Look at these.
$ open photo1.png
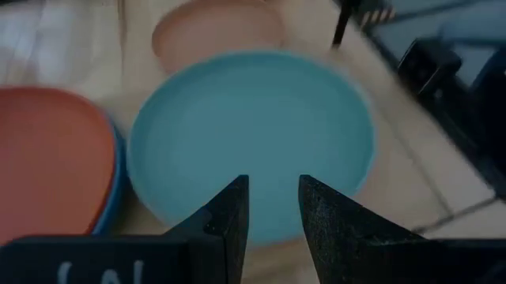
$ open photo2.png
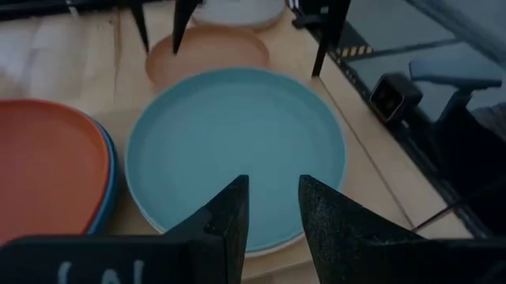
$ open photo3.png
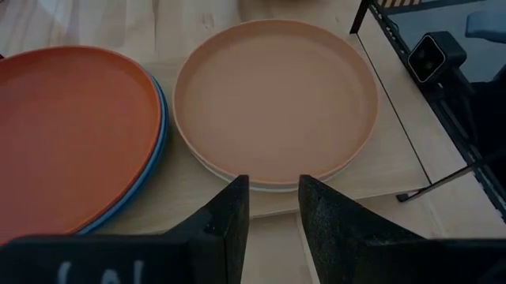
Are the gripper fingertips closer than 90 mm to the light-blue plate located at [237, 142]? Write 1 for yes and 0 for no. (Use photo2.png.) 0
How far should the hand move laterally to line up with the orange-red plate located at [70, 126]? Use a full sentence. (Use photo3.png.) The side offset from the fingertips to the orange-red plate located at [70, 126] works out to 178 mm left.
